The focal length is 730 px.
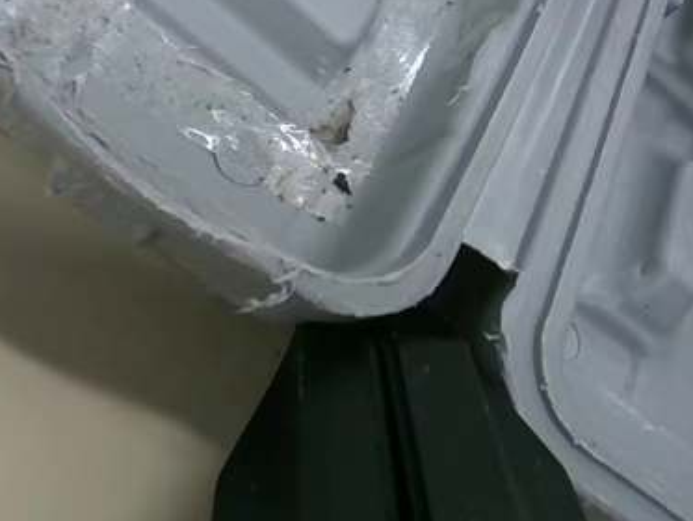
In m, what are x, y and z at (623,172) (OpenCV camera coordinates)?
(0.043, -0.014, 0.114)

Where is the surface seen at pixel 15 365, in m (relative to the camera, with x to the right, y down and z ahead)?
(-0.035, 0.011, 0.076)

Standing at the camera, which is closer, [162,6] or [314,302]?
[314,302]

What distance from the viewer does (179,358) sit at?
0.270 feet

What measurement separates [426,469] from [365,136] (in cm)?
5.1

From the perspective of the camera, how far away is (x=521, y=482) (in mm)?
65

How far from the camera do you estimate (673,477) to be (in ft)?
0.292

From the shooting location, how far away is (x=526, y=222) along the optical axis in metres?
0.088

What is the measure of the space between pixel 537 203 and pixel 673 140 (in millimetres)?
49

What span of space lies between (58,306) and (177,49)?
0.118 feet

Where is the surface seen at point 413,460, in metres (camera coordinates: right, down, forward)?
(0.006, 0.017, 0.064)

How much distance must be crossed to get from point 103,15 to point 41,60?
0.010 m

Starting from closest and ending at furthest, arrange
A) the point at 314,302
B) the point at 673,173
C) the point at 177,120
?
the point at 314,302 → the point at 177,120 → the point at 673,173

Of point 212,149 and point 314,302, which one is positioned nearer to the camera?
point 314,302

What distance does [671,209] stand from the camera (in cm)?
10.9

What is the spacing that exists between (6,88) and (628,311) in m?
0.084

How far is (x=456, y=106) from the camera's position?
95mm

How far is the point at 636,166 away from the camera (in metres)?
0.116

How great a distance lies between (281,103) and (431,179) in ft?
0.078

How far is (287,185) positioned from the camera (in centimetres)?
9.2

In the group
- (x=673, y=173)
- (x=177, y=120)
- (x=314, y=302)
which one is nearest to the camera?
(x=314, y=302)

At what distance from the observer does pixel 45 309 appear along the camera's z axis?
79mm
